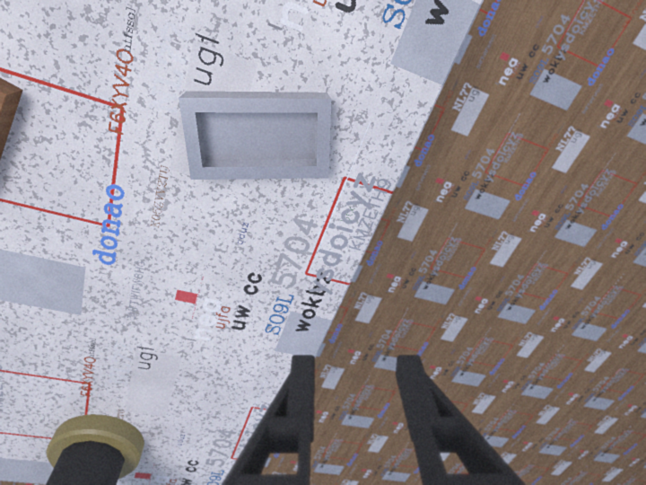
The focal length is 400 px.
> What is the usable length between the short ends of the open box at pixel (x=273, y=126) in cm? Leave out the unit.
7.7
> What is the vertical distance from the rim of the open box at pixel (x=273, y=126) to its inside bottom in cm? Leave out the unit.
1.6
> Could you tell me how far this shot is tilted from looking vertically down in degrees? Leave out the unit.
31
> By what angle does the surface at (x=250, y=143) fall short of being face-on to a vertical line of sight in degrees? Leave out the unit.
0
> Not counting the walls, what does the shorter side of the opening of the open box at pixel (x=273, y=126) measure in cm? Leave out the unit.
3.6
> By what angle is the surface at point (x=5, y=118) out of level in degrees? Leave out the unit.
90
